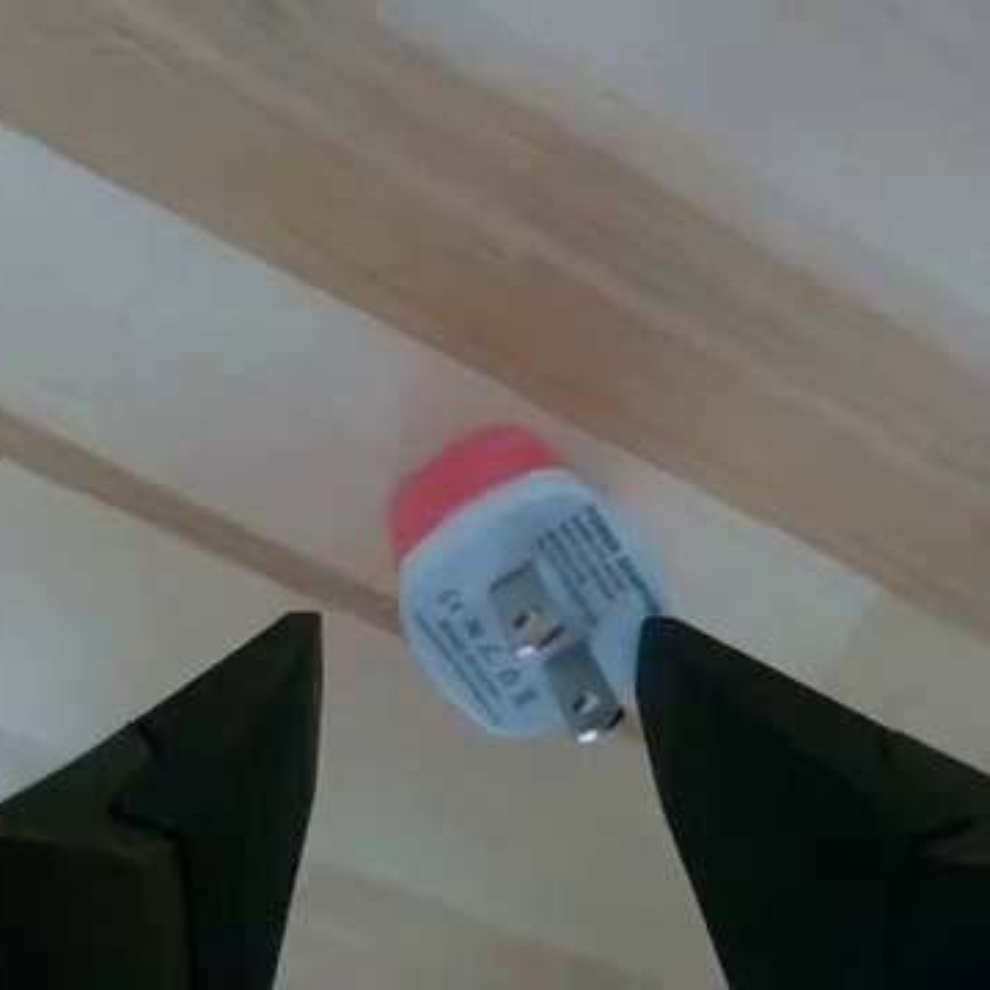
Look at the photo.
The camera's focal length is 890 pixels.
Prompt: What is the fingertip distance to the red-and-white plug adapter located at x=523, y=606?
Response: ~0.3 in

